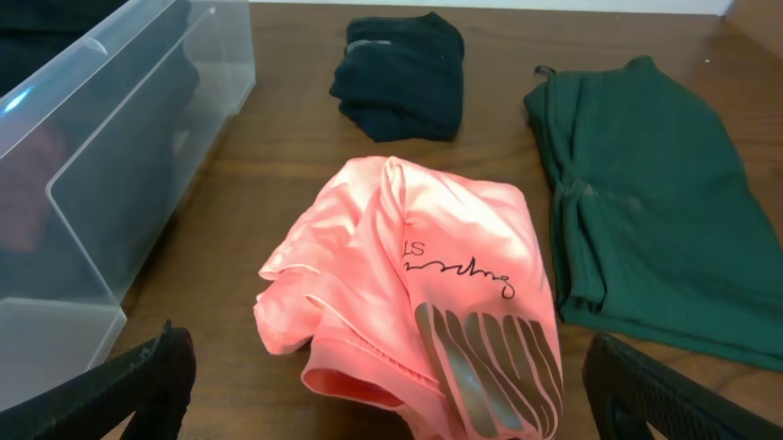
The container @ (110, 159) is how far from the camera?
[a] 20.1 cm [b] 11.1 cm
Answer:
[a] 20.1 cm
How deep is the pink garment @ (416, 281) relative to the fingertips, in the gripper's pointing direction?
[a] 6.9 cm [b] 1.5 cm [c] 2.5 cm [d] 4.2 cm
Answer:
[a] 6.9 cm
Could you work out how far sideways the hand must move to line up with the container @ (110, 159)?
[a] 14.2 cm to the left [b] 14.2 cm to the right
Answer:
[a] 14.2 cm to the left
Which way, and how far, should the hand shift sideways to be centered on the pink garment @ (416, 281)?
Answer:
1.2 cm to the right
Based on the hand-eye camera, up or down to aim at the container @ (110, 159)?
[a] down [b] up
Answer:
[b] up
